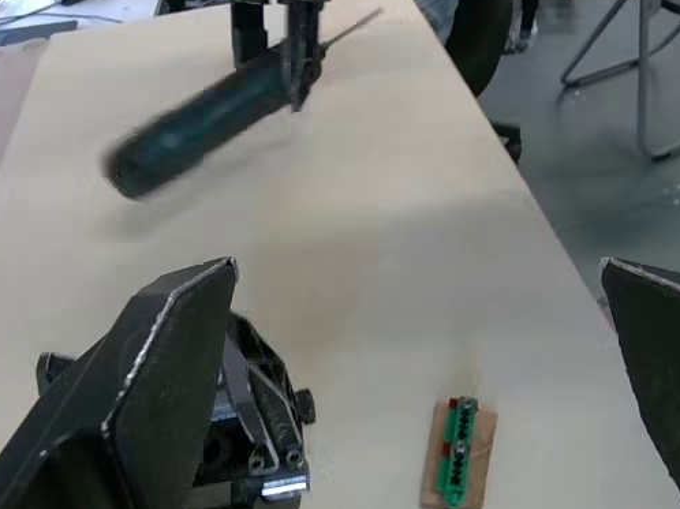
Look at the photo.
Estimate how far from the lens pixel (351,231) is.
0.328 metres
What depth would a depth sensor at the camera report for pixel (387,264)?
0.307 metres
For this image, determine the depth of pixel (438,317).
0.275 metres
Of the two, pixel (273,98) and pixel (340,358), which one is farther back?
pixel (273,98)
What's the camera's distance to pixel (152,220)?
0.358 metres
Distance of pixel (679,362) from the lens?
0.075 metres
